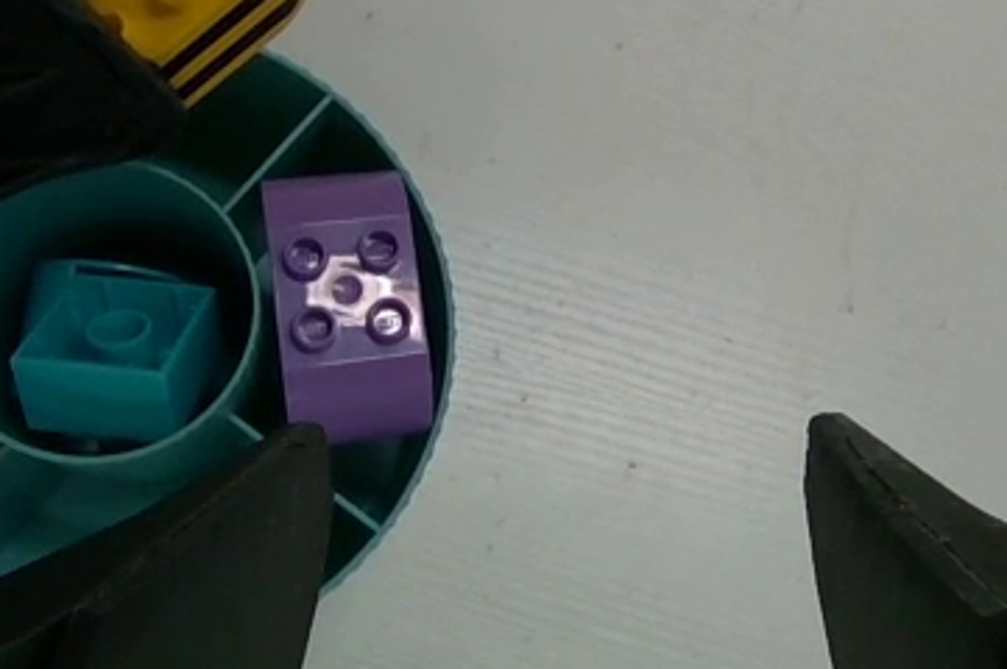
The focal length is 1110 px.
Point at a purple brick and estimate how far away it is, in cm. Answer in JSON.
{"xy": [355, 355], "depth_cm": 23.6}
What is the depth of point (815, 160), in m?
0.401
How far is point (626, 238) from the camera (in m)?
0.375
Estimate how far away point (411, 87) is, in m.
0.367
